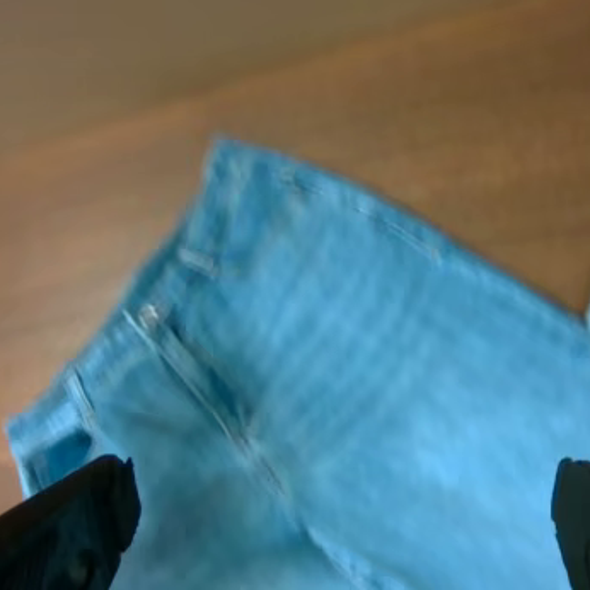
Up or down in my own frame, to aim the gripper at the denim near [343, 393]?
down

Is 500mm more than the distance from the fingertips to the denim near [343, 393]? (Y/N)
Y

